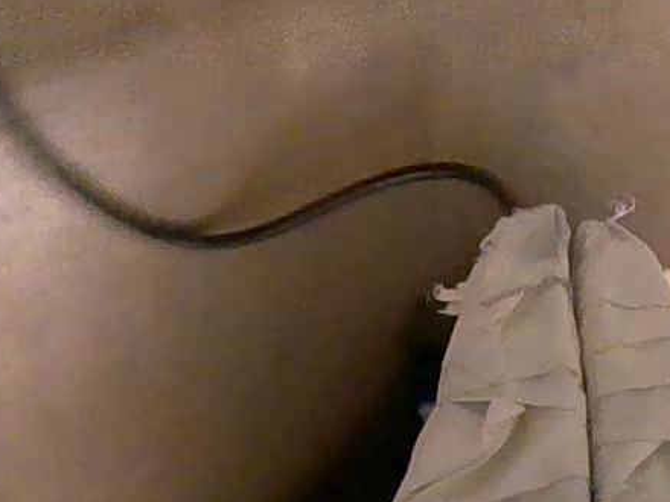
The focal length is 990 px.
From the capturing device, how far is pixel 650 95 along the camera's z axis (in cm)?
71.2

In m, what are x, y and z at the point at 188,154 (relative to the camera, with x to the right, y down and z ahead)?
(-0.071, -0.048, 0.508)

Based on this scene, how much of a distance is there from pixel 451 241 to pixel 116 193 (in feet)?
0.80

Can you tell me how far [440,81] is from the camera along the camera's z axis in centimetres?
58.3

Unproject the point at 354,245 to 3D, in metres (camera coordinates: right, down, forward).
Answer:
(0.014, -0.003, 0.607)

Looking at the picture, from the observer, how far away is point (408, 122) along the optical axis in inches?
23.00

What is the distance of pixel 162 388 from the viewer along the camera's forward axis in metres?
0.57

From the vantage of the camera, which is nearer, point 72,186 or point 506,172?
point 72,186

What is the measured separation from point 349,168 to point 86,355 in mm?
176

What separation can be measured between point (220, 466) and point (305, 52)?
267 mm

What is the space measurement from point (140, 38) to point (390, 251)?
0.739ft

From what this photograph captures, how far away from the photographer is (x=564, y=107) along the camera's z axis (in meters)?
0.66

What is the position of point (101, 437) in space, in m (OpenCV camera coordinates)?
(-0.126, 0.103, 0.561)

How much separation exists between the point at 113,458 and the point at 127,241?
139mm

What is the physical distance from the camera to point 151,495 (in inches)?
23.85

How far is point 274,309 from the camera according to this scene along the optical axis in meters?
0.59

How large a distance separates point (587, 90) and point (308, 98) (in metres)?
0.23

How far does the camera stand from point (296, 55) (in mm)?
518

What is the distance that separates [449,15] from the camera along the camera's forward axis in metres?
0.56
